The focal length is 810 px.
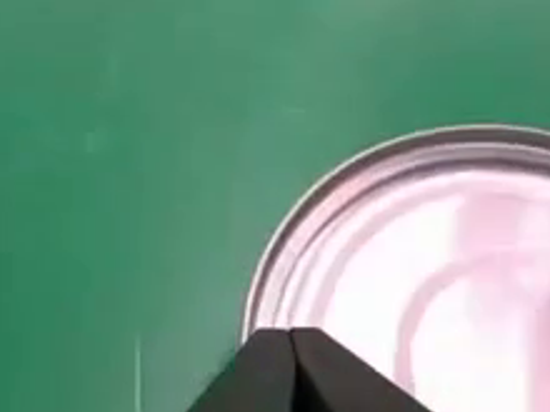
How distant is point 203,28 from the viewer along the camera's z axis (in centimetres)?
17.9

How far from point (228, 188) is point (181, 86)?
0.087ft

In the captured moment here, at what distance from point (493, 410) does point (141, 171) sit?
78 mm

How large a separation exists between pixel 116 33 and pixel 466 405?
0.340 ft

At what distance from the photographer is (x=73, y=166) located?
0.156 metres

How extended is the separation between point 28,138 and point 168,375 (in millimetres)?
55

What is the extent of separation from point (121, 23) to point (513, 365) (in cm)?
10.6

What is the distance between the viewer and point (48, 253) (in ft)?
0.477

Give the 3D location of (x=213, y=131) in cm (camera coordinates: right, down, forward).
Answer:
(-1.3, -1.5, 16.6)

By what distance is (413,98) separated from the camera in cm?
18.0

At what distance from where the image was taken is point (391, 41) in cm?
18.8

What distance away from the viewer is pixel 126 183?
156 mm

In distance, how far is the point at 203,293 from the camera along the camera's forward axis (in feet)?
0.483

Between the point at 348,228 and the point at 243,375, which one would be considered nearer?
the point at 243,375

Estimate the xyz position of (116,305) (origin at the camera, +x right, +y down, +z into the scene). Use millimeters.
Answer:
(-29, 18, 143)

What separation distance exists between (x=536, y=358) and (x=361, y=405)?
7.6 centimetres

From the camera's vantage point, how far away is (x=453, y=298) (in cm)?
14.7

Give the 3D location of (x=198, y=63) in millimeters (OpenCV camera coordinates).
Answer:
(-17, -30, 174)

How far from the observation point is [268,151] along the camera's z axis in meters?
0.166

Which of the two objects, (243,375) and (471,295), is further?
(471,295)
